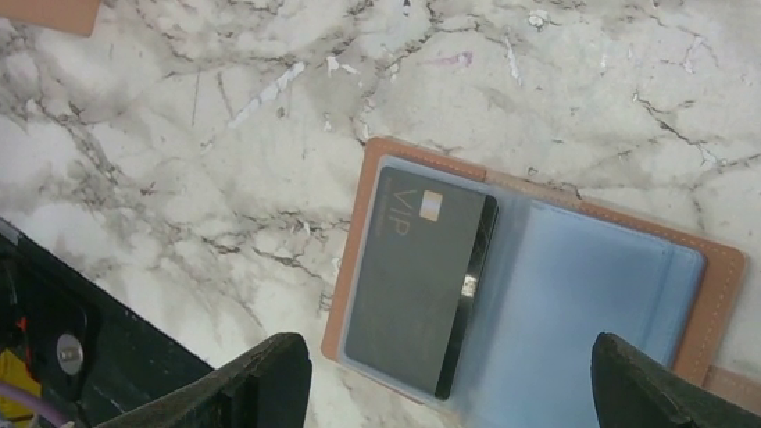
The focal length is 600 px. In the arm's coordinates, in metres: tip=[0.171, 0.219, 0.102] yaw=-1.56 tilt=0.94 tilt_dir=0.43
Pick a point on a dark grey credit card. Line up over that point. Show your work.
Dark grey credit card: pixel (429, 228)
Spot straight below the gripper: (563, 314)
Gap right in the image ≈ -0.056 m
Gap up in the image ≈ 0.032 m
Image right, in the arm's axes = (cos(yaw), sin(yaw)) = (cos(-1.56), sin(-1.56)) = (0.011, -1.000)
Image up, in the arm's axes = (-sin(yaw), cos(yaw)) = (1.000, 0.011)
Move = gap right · image right + gap up · image up = -0.056 · (0.011, -1.000) + 0.032 · (1.000, 0.011) = (0.031, 0.056) m
Target = tip + move = (0.171, 0.219) + (0.031, 0.056) = (0.202, 0.275) m
Length of the move = √(0.031² + 0.056²) = 0.064 m
Lined up to begin with (within 0.02 m)? 0.064 ≥ 0.02, so no
